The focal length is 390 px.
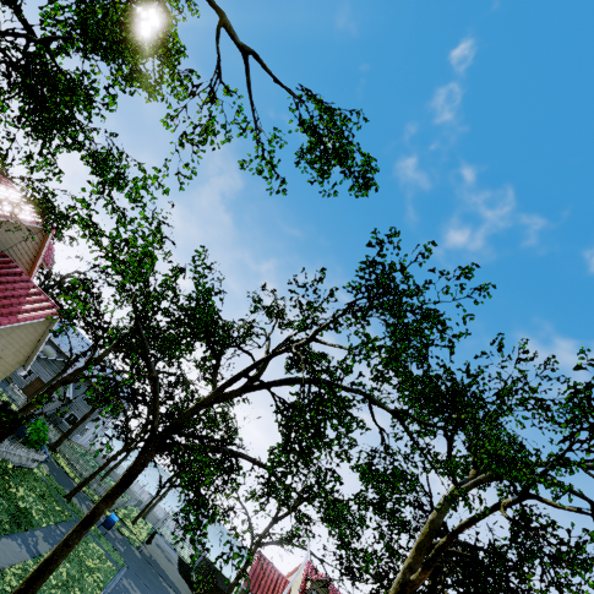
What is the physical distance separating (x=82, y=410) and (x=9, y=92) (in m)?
40.9

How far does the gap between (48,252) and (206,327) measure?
19.6 m

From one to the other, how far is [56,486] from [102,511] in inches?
795

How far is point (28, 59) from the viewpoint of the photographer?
39.9 ft

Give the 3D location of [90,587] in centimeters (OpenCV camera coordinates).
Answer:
(-905, 1264, 1800)

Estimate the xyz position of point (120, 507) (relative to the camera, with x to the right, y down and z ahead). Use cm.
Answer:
(-1880, 2232, 4339)

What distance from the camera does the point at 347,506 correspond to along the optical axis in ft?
48.7

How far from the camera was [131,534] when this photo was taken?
123 ft

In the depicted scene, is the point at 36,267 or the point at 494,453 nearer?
the point at 494,453

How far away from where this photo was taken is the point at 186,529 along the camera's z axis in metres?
9.34

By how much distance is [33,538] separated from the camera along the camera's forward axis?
1697cm

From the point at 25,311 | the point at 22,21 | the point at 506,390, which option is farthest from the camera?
the point at 506,390

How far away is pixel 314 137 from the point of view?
19.6 metres

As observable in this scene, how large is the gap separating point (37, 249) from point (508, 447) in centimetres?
2686

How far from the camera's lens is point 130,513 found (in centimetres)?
4695

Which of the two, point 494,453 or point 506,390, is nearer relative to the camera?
point 494,453

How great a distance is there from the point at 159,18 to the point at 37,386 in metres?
43.4

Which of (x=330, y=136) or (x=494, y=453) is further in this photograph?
(x=330, y=136)

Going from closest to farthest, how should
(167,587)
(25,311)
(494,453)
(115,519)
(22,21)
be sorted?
(494,453) → (22,21) → (25,311) → (115,519) → (167,587)

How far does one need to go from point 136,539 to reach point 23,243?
2932 cm

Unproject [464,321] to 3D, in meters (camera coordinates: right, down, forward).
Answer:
(3.97, 0.55, 9.26)

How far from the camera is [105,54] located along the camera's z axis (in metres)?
10.7

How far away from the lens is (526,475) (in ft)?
32.8
